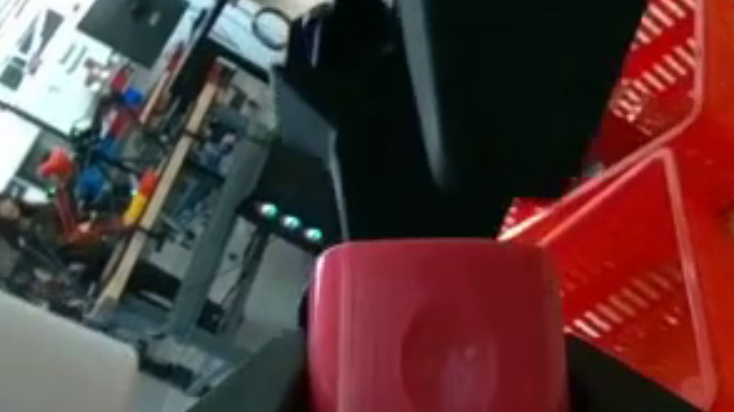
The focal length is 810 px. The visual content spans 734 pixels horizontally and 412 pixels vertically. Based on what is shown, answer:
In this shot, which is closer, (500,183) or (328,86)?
(500,183)

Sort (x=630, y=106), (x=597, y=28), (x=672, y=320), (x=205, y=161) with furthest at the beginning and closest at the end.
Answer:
(x=205, y=161)
(x=630, y=106)
(x=672, y=320)
(x=597, y=28)

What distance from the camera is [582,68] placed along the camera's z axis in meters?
0.07

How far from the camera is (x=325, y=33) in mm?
172

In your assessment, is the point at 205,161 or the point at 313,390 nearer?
the point at 313,390

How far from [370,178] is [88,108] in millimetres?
3539

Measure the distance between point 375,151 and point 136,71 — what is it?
344.1 centimetres

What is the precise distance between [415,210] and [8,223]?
10.706 feet

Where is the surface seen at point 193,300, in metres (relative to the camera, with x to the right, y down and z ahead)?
(-0.652, 0.358, 3.033)

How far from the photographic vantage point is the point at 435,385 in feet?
0.28

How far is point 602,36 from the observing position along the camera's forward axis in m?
0.07

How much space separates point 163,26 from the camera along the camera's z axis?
347.2cm

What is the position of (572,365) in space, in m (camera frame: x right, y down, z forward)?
(0.023, 0.018, 0.090)

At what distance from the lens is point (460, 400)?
0.09m

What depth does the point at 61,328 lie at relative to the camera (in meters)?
0.35

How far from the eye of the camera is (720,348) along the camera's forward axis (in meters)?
0.23

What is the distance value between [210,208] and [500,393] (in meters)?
3.27
